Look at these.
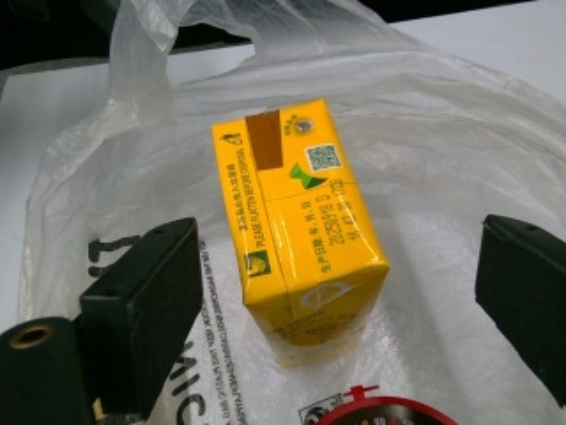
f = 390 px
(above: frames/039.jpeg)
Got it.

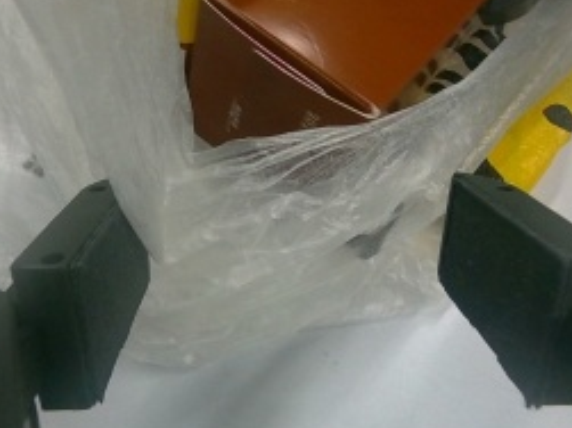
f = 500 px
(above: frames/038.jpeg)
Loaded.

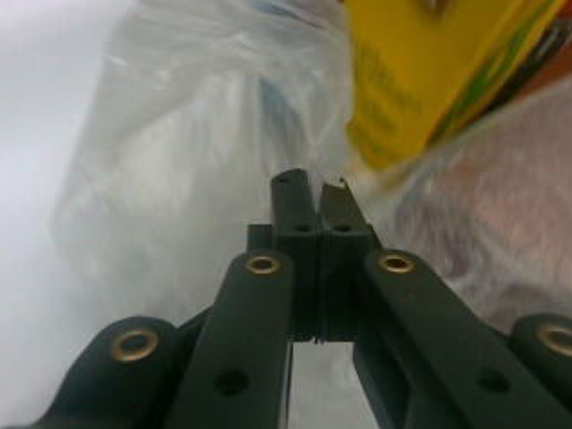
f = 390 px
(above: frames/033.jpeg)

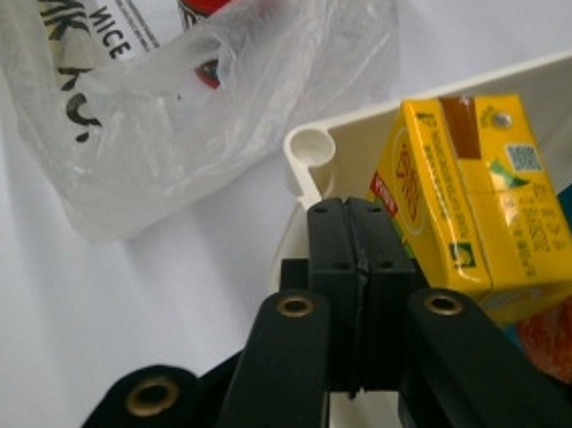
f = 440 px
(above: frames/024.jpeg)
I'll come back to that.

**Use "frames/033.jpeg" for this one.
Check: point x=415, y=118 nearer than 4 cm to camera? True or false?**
false

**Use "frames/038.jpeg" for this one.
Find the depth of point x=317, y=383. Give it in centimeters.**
12.6 cm

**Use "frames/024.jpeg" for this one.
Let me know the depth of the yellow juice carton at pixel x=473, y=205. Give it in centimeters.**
11.9 cm

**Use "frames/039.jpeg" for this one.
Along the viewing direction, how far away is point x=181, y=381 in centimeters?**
19.0 cm

